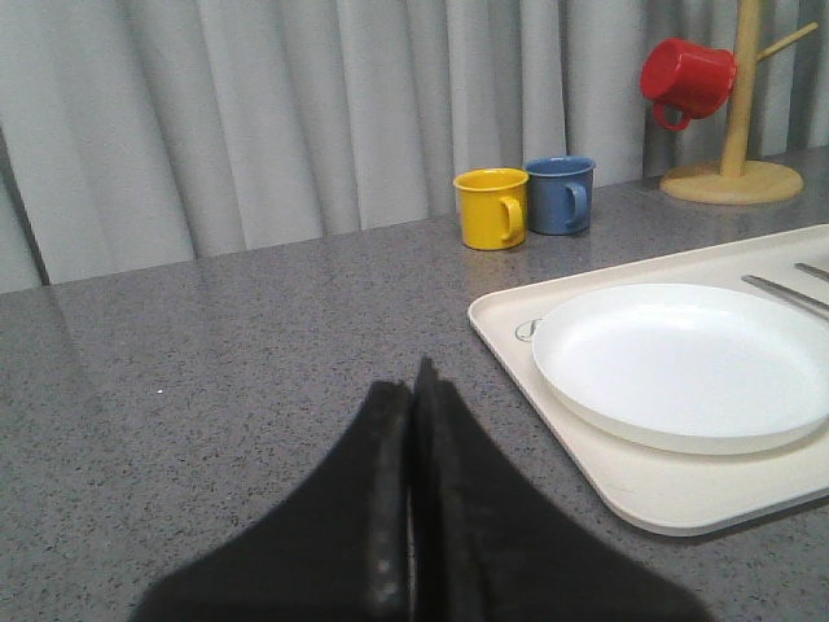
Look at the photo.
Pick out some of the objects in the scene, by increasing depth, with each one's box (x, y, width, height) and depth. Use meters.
1. beige tray: [469, 224, 360, 312]; 0.330 m
2. white plate: [532, 284, 297, 171]; 0.430 m
3. metal cutlery: [742, 275, 87, 46]; 0.504 m
4. yellow mug: [455, 168, 73, 82]; 0.636 m
5. blue mug: [525, 156, 71, 79]; 0.660 m
6. red mug: [640, 38, 97, 93]; 0.676 m
7. wooden mug rack: [661, 0, 156, 205]; 0.755 m

